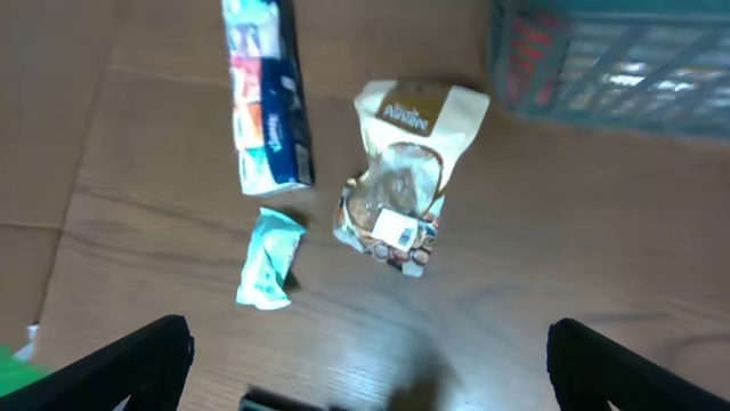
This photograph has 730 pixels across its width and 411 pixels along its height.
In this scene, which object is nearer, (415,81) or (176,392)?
(176,392)

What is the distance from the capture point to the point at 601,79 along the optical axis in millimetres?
269

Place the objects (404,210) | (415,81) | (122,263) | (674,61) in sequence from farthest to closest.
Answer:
(122,263) > (415,81) > (404,210) > (674,61)

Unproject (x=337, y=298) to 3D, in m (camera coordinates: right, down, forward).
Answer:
(-0.038, 0.115, 0.460)

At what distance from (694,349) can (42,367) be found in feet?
2.740

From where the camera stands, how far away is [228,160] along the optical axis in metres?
0.509

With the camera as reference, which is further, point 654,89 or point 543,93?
point 543,93

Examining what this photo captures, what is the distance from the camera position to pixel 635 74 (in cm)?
24.9

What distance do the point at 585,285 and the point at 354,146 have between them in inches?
12.31

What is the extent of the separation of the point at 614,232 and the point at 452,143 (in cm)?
20.3

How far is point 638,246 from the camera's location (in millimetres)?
398

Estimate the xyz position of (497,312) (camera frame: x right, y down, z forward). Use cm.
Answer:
(14.8, 12.1, 42.1)

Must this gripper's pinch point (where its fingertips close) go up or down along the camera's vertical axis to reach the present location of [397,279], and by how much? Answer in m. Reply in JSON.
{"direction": "down", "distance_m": 0.054}

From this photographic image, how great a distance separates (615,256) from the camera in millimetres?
402

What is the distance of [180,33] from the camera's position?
54.6 cm

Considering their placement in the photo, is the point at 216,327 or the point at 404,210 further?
the point at 216,327

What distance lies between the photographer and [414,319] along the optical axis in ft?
1.439

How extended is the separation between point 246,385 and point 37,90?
1.687 ft

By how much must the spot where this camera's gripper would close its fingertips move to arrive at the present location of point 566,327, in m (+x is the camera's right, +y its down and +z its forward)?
(0.048, -0.005, -0.008)

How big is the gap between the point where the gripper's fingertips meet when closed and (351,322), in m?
0.375

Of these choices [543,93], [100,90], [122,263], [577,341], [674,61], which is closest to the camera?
[577,341]

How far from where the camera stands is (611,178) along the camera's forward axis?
0.410m

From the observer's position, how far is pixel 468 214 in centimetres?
43.8

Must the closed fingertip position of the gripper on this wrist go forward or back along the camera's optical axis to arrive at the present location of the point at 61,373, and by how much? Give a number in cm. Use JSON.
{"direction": "back", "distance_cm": 3.1}

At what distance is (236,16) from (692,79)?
46.6 centimetres

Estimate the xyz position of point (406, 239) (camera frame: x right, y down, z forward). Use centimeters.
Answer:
(4.5, 3.8, 43.1)

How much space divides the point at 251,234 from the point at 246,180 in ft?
0.279
